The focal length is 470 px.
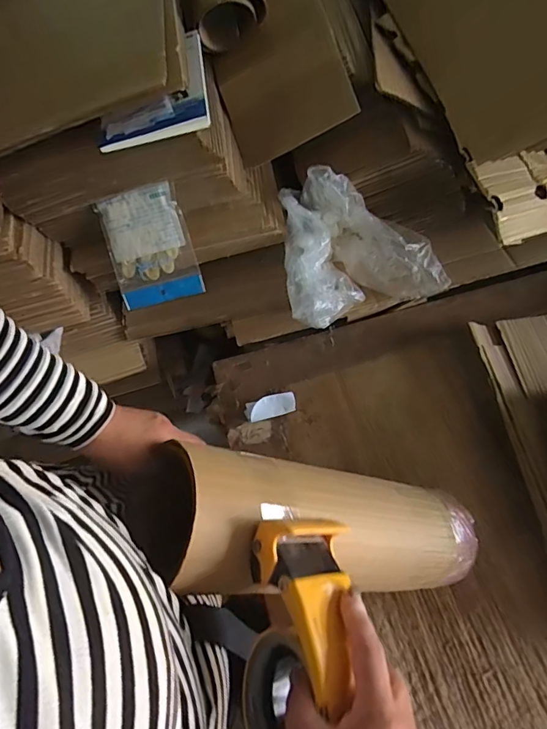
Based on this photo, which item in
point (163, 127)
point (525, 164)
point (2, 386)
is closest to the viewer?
point (2, 386)

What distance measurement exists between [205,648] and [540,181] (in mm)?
786

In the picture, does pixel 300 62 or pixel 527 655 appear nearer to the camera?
pixel 527 655

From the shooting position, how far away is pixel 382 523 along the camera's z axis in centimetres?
46.9

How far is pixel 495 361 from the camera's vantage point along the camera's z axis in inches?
29.20

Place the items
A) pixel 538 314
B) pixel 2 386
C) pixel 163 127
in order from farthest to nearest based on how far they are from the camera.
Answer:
pixel 538 314 → pixel 163 127 → pixel 2 386

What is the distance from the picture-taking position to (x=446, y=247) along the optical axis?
829 millimetres

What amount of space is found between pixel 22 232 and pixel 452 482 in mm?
766

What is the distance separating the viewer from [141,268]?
76.8cm

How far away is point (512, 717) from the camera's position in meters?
0.548

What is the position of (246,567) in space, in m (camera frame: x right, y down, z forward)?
(-0.021, 0.162, 0.373)

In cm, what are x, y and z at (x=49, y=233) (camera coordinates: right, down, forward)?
(-37.3, -21.9, 77.9)

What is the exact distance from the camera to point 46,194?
0.739 m

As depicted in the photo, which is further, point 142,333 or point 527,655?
point 142,333

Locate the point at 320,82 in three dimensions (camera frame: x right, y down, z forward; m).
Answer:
(0.075, -0.454, 0.752)

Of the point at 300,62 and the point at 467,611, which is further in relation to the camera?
the point at 300,62

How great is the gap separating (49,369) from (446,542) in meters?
0.451

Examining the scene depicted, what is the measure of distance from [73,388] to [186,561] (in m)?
0.176

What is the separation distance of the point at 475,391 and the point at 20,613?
70.1 cm

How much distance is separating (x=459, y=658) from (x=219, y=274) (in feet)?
2.163

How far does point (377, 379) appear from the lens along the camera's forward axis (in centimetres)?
77.0

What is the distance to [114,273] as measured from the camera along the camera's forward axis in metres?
0.788

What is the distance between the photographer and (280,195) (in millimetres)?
768
